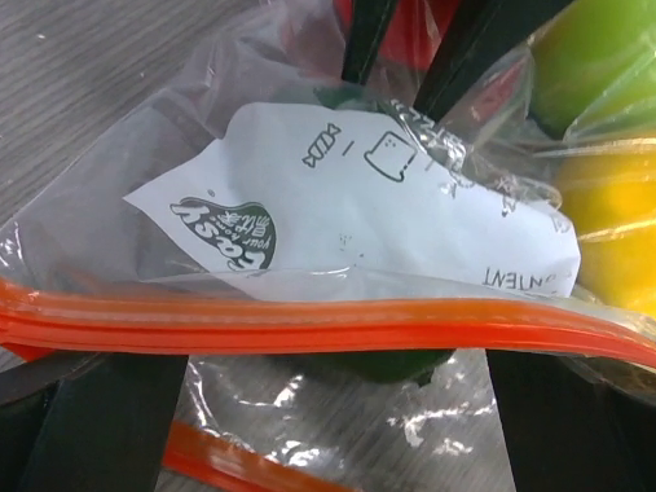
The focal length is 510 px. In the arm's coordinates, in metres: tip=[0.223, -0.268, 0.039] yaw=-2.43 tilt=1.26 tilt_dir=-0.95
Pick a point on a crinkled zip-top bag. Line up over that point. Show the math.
Crinkled zip-top bag: at (356, 215)
Going straight down, the gripper lands at: (337, 308)
Gap right in the picture: about -0.006 m (measured parallel to the ground, though from here the point appears right of the landing spot)
Gap up in the picture: about 0.012 m
Picture right, in the arm's axes = (cos(yaw), sin(yaw)) = (cos(-2.43), sin(-2.43)) = (-0.757, -0.653)
Picture up, in the arm's axes = (-sin(yaw), cos(yaw)) = (0.653, -0.757)
Move = gap right * picture right + gap up * picture up = -0.006 * (-0.757, -0.653) + 0.012 * (0.653, -0.757) = (0.012, -0.005) m
Target = tip + move = (0.223, -0.268) + (0.012, -0.005) = (0.235, -0.273) m
Length of the move = sqrt(0.012^2 + (-0.005)^2) = 0.013 m
Lined up before moving (within 0.02 m)? 0.013 < 0.02, so yes
